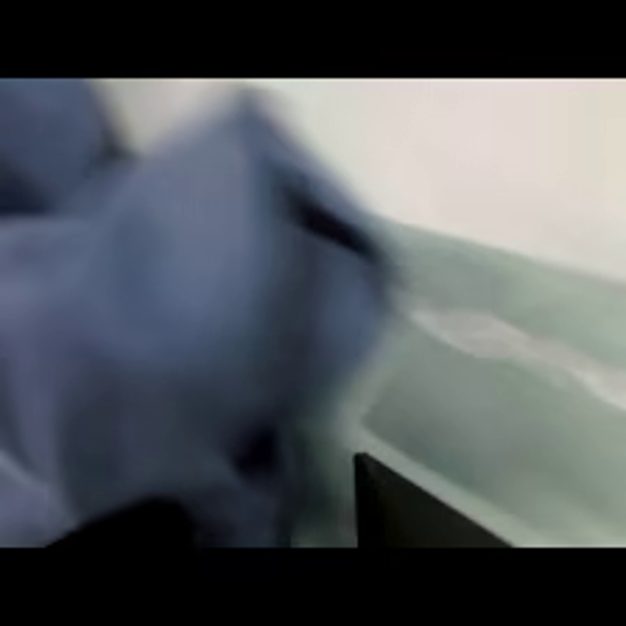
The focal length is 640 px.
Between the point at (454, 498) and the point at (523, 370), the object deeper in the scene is the point at (454, 498).
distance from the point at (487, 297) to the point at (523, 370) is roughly 1.7 centimeters
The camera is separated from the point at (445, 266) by 14.2 centimeters.
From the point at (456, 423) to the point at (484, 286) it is 3.5 centimeters.
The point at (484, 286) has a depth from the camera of 13.6 centimeters.
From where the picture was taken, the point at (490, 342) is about 13.9 centimeters away.
